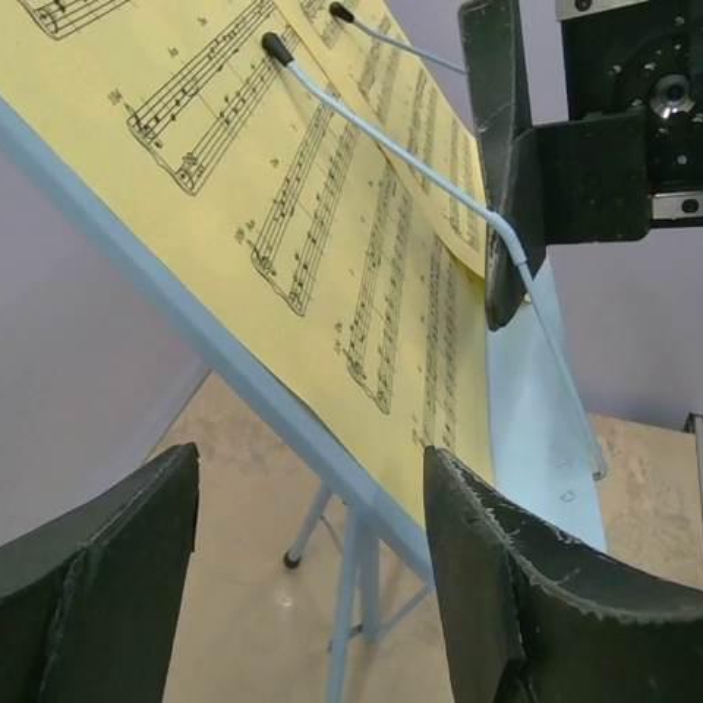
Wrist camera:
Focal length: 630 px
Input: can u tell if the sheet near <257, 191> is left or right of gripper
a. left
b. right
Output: a. left
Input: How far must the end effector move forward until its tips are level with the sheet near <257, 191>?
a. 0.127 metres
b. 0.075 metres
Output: b. 0.075 metres
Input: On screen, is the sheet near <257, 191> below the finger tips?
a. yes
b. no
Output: b. no
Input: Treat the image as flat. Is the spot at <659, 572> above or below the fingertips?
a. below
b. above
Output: a. below
